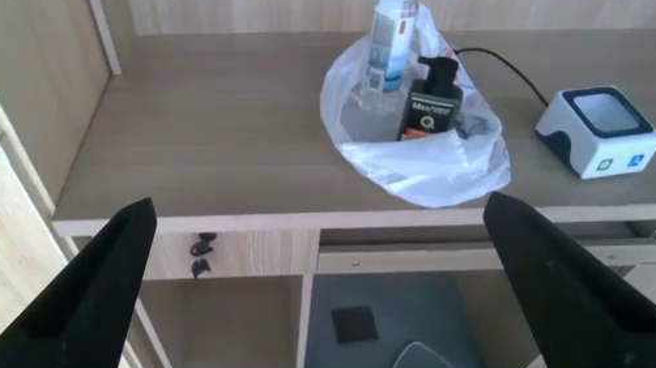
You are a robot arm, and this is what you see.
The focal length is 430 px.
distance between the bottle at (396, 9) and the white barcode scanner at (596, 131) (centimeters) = 28.5
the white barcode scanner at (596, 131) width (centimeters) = 14.0
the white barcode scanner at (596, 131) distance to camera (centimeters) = 52.4
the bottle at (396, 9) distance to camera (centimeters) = 52.1
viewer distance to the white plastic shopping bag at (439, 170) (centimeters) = 46.8
